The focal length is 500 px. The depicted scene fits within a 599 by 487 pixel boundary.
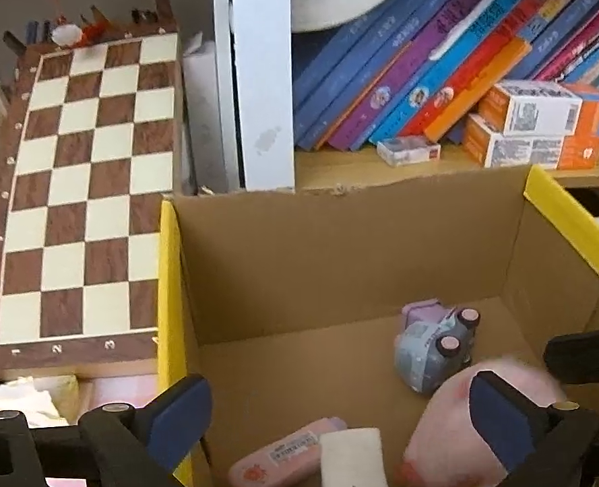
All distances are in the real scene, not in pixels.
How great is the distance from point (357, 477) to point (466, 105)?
37.1cm

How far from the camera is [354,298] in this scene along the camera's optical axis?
0.340 m

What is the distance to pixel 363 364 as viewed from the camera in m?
0.324

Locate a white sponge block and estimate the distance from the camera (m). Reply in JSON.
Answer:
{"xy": [352, 468], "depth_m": 0.207}

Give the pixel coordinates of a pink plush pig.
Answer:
(448, 450)

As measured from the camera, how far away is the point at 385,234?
12.33 inches

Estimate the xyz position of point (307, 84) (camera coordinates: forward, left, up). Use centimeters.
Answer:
(44.9, -0.6, 14.7)

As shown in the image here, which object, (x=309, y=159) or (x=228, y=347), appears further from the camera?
(x=309, y=159)

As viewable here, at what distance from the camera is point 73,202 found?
1.053 feet

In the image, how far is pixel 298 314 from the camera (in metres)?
0.339

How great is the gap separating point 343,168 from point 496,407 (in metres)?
0.369

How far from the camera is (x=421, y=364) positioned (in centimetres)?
28.1

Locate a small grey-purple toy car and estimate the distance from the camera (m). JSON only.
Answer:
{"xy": [434, 344], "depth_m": 0.281}

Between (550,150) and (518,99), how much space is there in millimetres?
75

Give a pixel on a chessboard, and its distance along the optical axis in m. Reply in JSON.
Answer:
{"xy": [83, 192], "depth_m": 0.325}

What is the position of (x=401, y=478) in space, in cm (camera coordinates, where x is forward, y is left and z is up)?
(24.9, -5.4, -12.8)

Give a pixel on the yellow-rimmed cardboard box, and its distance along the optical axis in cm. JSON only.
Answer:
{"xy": [168, 293], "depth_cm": 21.5}

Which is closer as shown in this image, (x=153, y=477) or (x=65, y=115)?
(x=153, y=477)

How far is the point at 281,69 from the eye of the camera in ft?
1.132

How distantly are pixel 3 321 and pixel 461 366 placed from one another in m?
0.302

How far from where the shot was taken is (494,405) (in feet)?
0.371

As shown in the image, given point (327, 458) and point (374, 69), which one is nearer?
point (327, 458)

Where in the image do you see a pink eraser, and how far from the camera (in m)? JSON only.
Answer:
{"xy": [283, 460], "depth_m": 0.248}
